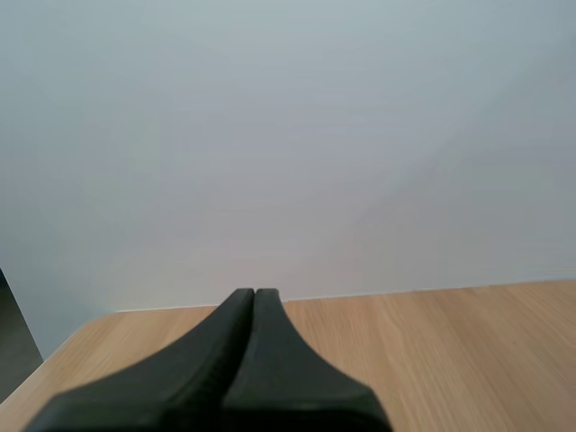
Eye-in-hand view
What's the depth to pixel (494,243), in meters?
Answer: 0.478
does the camera sit more than 1.1 meters from pixel (283,134)
Reply YES or NO.
Answer: NO
i need the depth for pixel (212,296)
Report lengths in meters.
Answer: 0.522
